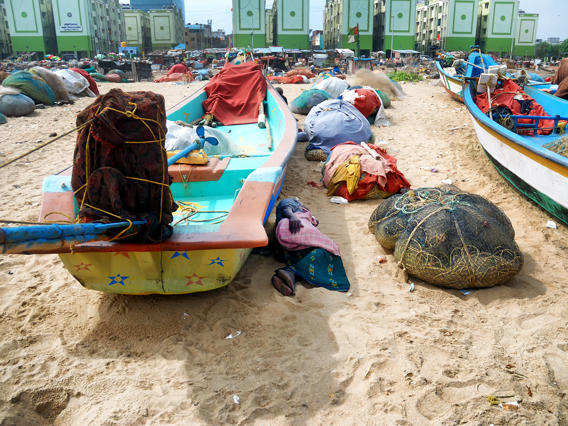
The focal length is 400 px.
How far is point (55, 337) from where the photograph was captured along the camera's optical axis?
2.58 m

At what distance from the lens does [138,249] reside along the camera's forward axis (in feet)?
7.91

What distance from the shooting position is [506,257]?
2.97 m

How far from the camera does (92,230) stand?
6.65 ft

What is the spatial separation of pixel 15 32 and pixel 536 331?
5113 centimetres

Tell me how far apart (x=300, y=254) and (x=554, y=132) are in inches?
196

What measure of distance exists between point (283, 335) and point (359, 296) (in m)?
0.73

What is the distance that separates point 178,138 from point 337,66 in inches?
868

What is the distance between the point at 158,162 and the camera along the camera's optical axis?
7.71 ft

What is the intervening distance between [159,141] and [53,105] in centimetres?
1052

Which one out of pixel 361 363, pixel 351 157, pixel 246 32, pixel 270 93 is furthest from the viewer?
pixel 246 32

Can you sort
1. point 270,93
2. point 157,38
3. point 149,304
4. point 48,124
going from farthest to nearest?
point 157,38 → point 48,124 → point 270,93 → point 149,304

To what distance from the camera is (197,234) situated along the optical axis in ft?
8.24

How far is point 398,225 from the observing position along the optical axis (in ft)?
11.5

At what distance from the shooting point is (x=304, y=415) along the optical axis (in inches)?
80.3

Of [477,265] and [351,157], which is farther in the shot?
[351,157]

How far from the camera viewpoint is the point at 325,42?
53.4 m

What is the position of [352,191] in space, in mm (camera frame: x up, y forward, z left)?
(263, 4803, -825)

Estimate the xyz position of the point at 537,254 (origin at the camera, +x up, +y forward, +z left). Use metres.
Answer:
(-0.37, 3.53, -2.29)

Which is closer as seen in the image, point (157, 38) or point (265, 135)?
point (265, 135)

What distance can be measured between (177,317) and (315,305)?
965mm

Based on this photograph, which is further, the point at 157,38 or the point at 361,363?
the point at 157,38

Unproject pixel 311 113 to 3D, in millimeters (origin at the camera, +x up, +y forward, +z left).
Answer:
(1779, 7151, -504)
